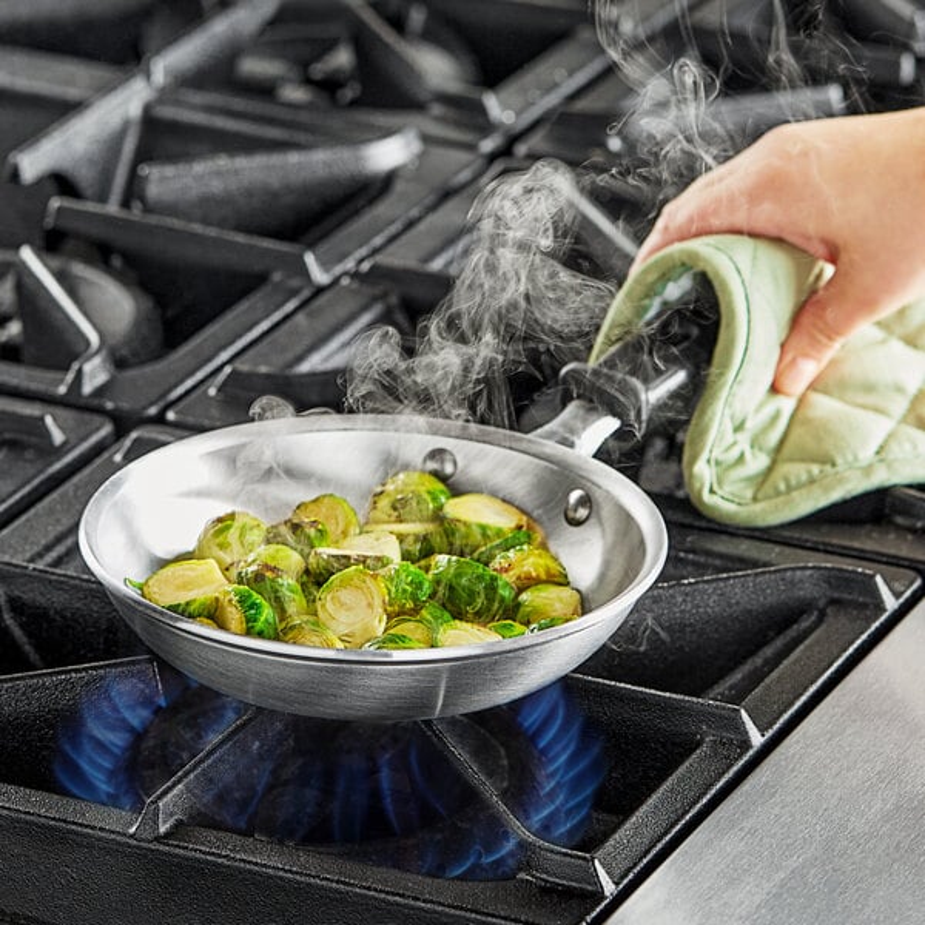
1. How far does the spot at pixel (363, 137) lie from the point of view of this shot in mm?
That's 1331 millimeters.
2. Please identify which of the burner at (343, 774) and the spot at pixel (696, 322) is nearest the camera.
It looks like the burner at (343, 774) is nearer.
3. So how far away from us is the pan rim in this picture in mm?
It's about 1022 millimeters away.
